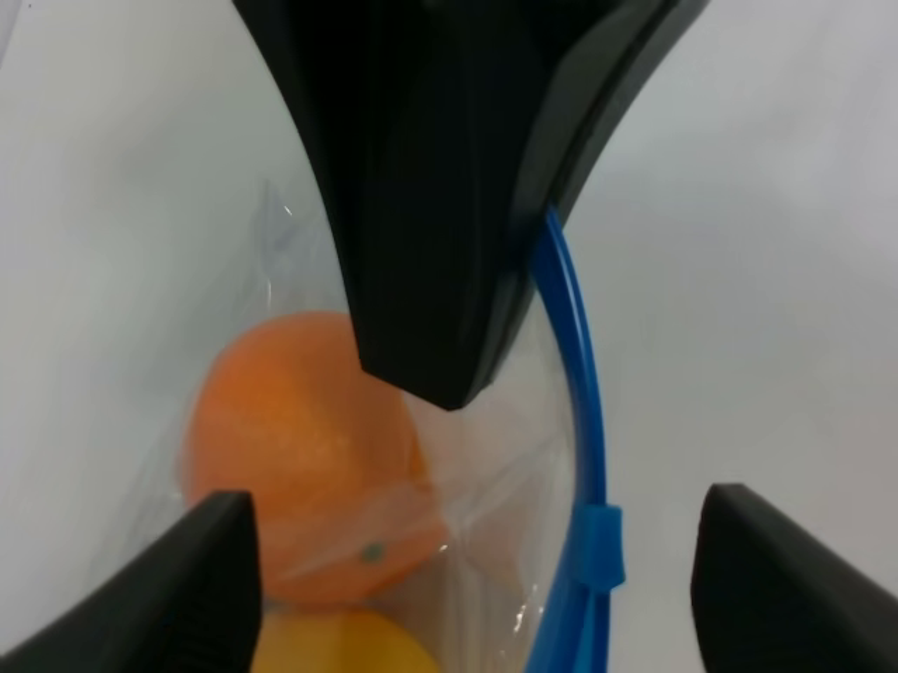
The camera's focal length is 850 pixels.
Measured at the fingertips, my distance to the blue zip strip is 0.032 meters.
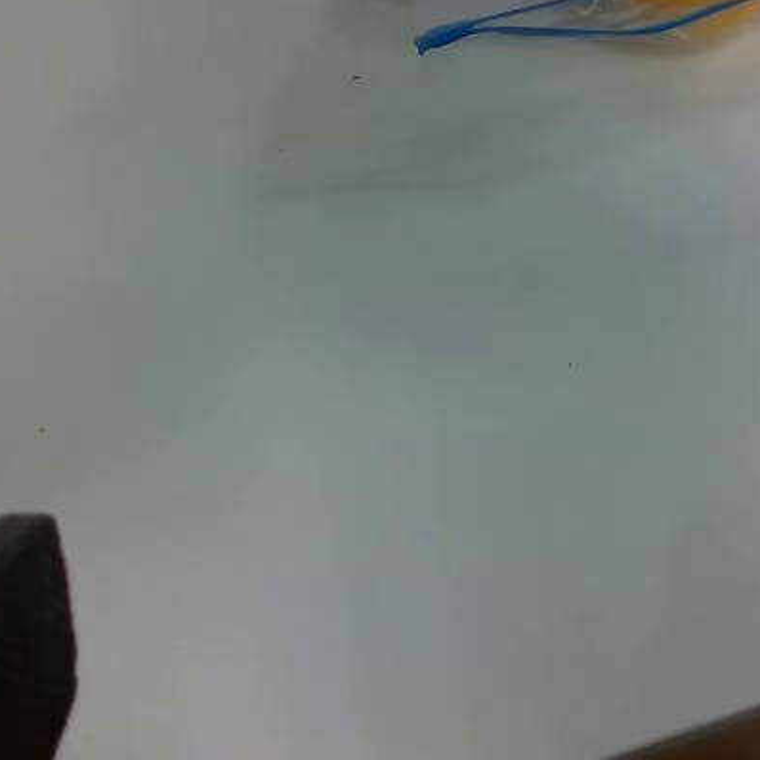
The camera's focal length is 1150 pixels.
Measured at the fingertips, my distance to the blue zip strip is 0.410 meters.
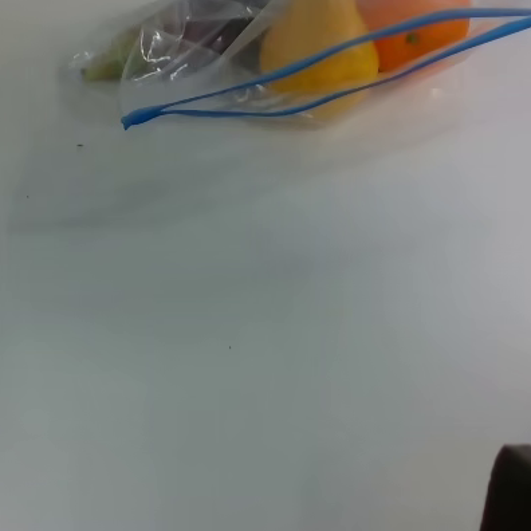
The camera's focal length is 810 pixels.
Measured at the fingertips, my distance to the blue zip strip is 0.412 meters.
